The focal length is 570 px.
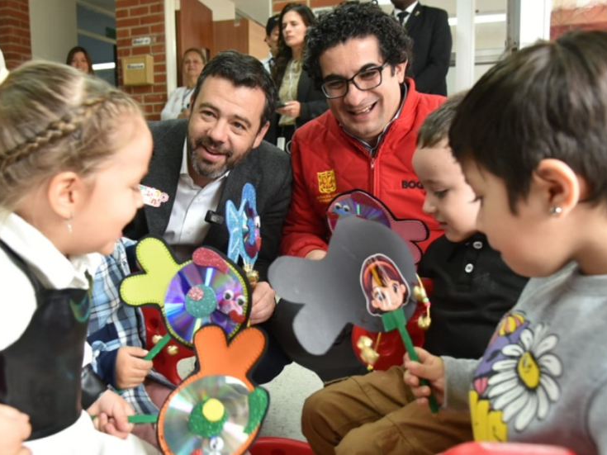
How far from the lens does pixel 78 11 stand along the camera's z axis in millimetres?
6695

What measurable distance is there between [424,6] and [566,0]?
76 cm

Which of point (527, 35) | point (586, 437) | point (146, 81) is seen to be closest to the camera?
point (586, 437)

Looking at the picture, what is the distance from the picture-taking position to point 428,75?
252 cm

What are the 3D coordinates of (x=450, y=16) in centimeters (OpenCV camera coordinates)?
(144, -209, 575)

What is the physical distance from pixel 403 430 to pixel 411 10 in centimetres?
207

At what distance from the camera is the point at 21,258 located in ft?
2.26

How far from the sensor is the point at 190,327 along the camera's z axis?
101cm

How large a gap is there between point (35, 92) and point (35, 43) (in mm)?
5490

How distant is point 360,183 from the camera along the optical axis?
55.9 inches

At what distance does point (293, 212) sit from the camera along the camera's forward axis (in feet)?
5.02

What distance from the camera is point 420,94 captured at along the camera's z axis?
1.53 metres

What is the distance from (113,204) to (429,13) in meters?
2.17

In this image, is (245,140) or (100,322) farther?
(245,140)

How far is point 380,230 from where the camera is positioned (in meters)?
0.91

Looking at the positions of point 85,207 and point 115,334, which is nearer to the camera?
point 85,207

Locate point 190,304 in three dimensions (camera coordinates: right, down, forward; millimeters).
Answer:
(-206, 139, 1018)

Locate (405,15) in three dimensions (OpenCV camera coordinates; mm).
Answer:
(452, -944, 2574)

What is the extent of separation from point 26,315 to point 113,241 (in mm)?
175

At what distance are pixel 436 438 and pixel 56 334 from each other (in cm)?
65

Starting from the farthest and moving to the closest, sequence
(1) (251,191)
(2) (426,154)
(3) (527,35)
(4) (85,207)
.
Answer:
1. (3) (527,35)
2. (1) (251,191)
3. (2) (426,154)
4. (4) (85,207)

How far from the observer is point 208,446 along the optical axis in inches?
34.4
